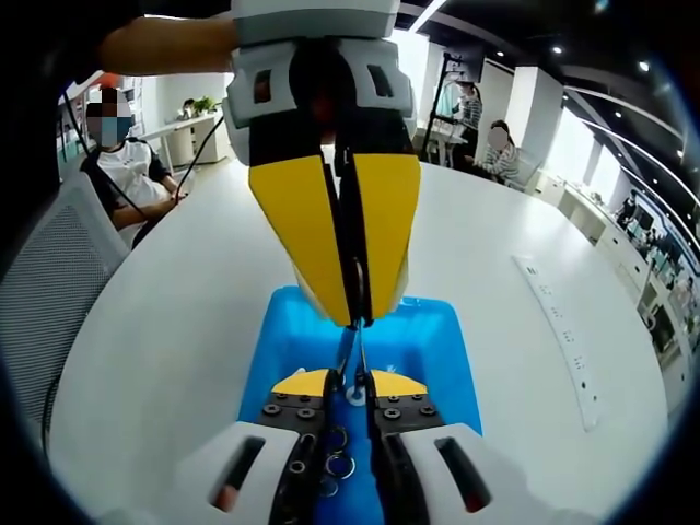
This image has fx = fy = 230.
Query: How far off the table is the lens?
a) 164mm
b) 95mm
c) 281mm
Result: a
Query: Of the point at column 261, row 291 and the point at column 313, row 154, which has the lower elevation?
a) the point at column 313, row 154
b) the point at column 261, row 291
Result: b
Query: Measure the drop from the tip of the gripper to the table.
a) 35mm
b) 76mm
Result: a
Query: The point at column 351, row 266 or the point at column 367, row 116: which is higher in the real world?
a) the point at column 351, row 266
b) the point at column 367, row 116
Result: b
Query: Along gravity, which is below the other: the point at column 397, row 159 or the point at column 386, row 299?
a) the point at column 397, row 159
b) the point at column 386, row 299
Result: b
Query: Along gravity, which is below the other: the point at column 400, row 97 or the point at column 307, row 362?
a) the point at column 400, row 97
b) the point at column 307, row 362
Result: b
